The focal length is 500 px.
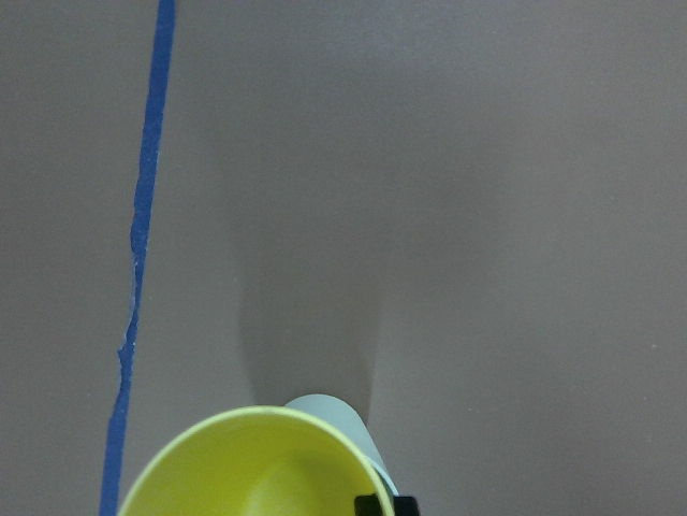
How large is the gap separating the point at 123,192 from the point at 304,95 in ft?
0.366

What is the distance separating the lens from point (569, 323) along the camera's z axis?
290mm

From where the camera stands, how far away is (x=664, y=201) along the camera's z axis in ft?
0.939

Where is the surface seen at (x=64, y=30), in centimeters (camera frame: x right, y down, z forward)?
(-14.6, -11.9, 26.1)

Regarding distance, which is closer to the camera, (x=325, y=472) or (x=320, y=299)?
(x=325, y=472)

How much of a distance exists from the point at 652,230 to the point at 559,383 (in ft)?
0.339

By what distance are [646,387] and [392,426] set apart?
6.08 inches

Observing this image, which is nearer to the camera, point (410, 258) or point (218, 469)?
point (218, 469)

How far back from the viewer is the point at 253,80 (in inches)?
10.55

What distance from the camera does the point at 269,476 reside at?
21.3 centimetres

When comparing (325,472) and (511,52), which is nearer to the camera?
(325,472)

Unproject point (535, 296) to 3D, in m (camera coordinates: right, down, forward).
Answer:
(0.112, 0.022, 0.288)

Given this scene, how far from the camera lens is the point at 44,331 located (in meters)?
0.276

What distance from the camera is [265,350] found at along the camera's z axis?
0.927ft

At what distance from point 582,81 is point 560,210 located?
72 mm

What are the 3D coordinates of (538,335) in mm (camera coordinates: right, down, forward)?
(114, 46, 290)

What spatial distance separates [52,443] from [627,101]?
37.9cm

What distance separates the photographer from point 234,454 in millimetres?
195

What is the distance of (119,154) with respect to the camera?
268 millimetres

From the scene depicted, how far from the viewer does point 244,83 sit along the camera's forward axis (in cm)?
26.8

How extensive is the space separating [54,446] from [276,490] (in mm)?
151
